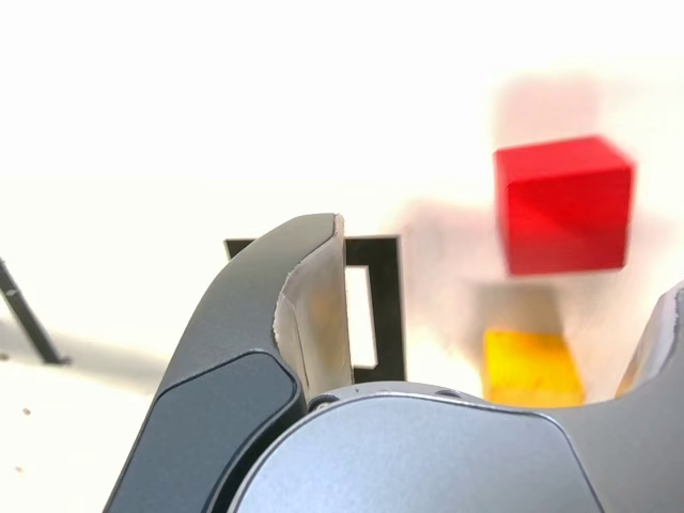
**Camera distance of the spot at (151, 354)? (in m)**
0.295 meters

**Point to a yellow cube.**
(532, 367)

